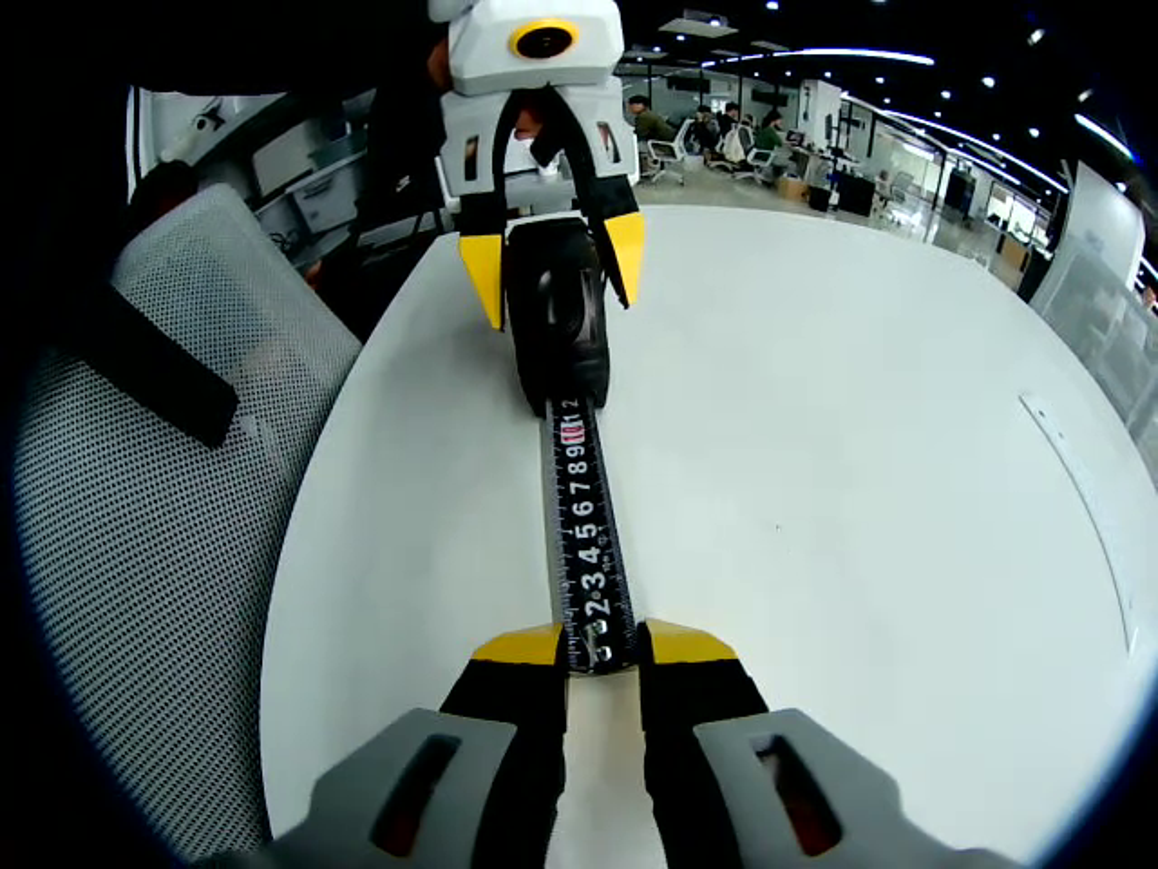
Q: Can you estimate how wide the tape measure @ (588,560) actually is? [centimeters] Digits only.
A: 2.2
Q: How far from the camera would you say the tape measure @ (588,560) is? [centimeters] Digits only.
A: 12.7
